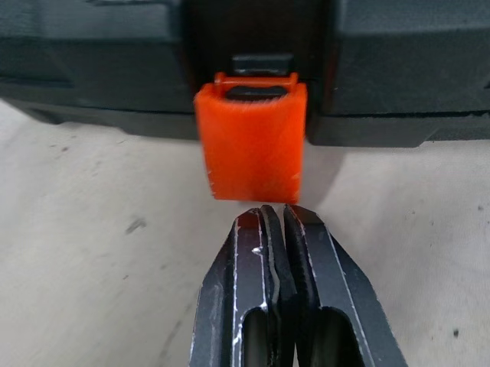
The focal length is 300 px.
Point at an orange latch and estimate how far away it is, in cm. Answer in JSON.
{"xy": [249, 138], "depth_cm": 7.4}
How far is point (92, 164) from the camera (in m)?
0.115
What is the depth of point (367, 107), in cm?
7.7
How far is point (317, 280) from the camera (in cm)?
6.3
